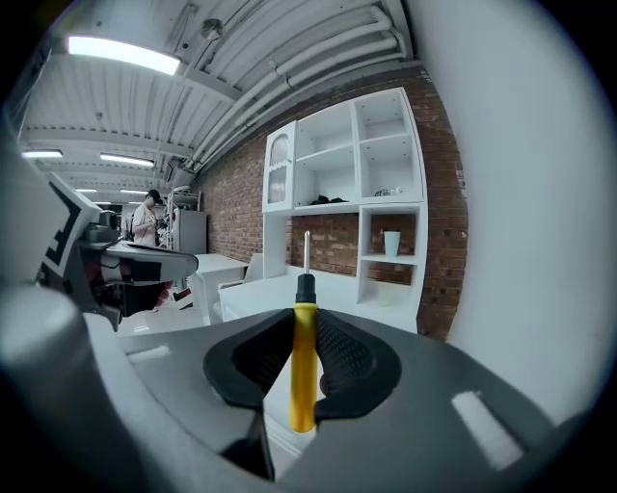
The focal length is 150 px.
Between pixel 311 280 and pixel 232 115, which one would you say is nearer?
pixel 311 280

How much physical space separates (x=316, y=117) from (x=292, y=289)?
44.43 inches

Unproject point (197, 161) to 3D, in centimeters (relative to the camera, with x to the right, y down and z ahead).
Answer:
(-223.4, -160.2, 225.0)

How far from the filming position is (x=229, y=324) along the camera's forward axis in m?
0.07

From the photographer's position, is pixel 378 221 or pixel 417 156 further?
pixel 378 221

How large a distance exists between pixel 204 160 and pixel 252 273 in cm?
236.1

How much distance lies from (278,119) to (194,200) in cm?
257.0

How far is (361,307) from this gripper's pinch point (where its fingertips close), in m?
0.66

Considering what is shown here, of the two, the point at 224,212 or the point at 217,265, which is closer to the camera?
the point at 217,265

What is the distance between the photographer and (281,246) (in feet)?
3.91

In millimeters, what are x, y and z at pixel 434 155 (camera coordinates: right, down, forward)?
(770, -535, 656)

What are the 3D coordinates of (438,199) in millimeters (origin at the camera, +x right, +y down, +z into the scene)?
(757, -248, 677)

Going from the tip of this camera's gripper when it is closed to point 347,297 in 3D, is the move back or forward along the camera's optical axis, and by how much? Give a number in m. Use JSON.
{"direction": "forward", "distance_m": 0.660}

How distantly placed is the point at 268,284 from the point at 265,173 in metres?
0.80

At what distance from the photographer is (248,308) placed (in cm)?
62.2

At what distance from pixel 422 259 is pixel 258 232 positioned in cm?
147.1

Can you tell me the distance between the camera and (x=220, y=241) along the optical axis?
2.13m

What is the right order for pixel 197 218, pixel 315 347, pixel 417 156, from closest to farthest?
pixel 315 347
pixel 417 156
pixel 197 218

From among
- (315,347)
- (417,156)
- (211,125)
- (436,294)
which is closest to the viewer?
(315,347)

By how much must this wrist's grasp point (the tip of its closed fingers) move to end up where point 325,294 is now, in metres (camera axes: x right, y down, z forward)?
(0.098, 0.252, 0.709)

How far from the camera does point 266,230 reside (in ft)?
3.47

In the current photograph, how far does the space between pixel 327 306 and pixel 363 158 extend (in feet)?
2.59

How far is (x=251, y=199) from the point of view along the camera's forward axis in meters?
1.62

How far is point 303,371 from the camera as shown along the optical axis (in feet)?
0.30

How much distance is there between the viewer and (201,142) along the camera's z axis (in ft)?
6.85

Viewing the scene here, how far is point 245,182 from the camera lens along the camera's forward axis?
169.4 centimetres

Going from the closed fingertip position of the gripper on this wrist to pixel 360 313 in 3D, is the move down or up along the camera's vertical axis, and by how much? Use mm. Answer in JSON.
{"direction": "down", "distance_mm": 271}
